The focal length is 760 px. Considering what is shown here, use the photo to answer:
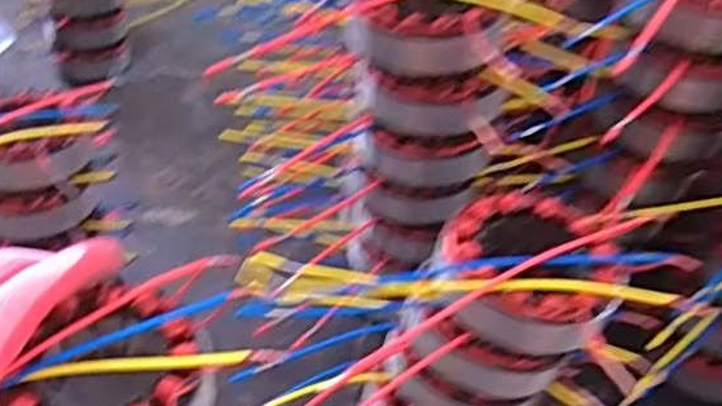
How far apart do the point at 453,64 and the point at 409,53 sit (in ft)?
0.080

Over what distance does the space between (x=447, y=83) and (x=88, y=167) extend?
0.821 feet

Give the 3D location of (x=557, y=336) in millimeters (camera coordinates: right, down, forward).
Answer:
(94, 66, 383)

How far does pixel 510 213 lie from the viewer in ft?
1.354

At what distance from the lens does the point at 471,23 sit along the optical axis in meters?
0.417

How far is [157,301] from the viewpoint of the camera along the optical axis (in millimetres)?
330

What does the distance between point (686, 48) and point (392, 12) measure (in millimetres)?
180

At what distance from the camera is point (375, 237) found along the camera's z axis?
0.527 meters

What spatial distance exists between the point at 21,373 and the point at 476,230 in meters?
0.228

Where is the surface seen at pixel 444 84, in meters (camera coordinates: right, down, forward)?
(0.045, -0.066, 0.434)

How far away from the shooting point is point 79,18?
0.779m

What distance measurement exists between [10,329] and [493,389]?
0.812 ft

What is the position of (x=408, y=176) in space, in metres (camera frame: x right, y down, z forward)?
(0.029, -0.016, 0.485)

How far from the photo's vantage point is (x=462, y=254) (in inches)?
14.94

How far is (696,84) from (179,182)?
43.0 centimetres

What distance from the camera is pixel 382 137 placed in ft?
1.550

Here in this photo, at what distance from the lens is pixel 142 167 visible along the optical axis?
2.393ft

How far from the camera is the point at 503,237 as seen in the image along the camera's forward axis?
0.397 m
